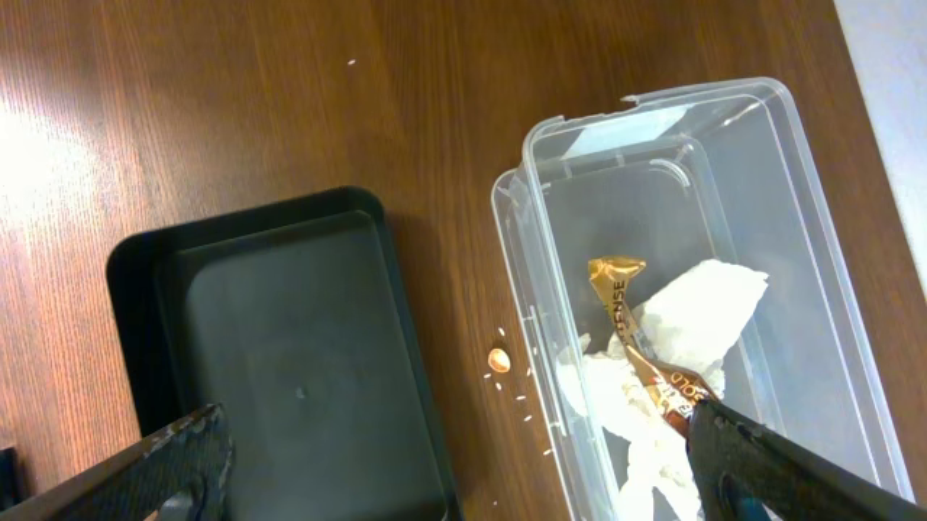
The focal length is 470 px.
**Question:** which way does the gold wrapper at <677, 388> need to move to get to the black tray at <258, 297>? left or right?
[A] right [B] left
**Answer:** B

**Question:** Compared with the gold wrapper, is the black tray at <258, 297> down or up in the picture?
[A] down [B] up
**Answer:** B

